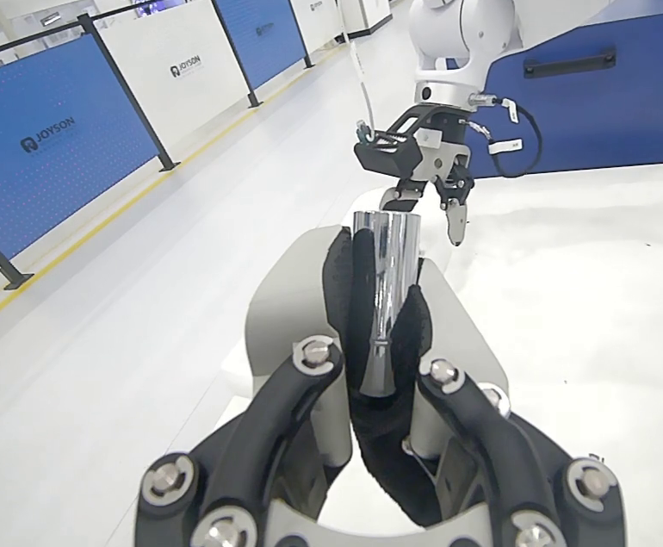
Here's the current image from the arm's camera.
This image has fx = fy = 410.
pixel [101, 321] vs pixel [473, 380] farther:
pixel [101, 321]
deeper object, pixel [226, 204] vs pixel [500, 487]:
pixel [226, 204]
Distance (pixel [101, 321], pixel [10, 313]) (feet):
3
